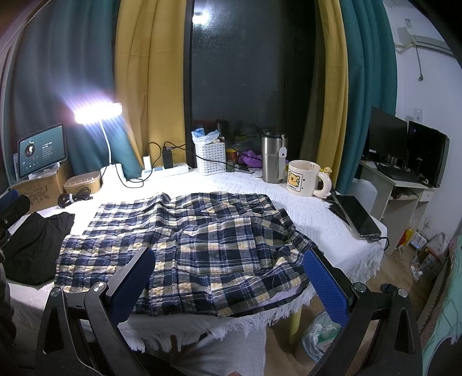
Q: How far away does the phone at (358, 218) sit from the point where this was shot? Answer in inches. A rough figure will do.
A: about 13 in
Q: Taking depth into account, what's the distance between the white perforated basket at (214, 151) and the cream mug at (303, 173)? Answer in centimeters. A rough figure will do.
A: about 32 cm
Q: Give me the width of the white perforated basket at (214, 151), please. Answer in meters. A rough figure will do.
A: about 0.11 m
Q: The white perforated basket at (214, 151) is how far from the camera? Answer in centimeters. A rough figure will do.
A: about 62 cm
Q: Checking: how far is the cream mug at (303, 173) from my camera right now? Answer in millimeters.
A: about 453 mm
